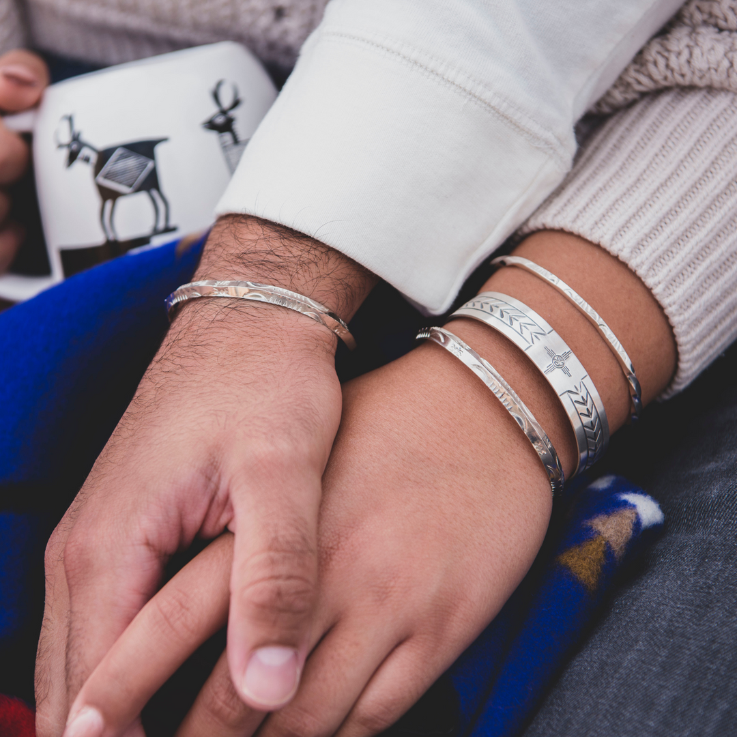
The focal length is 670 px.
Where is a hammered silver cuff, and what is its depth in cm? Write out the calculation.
Location: (263, 297)
Opposite edges: (175, 289), (347, 326)
Apparent size = sqrt((347 - 175)^2 + (326 - 289)^2) = 176 px
True size ≈ 5.9 cm
Depth = focal length * true size / apparent size = 670 * 5.9 / 176 = 22.5 cm
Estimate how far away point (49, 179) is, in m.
0.303
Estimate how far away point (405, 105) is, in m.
0.216
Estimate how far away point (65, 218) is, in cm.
30.6
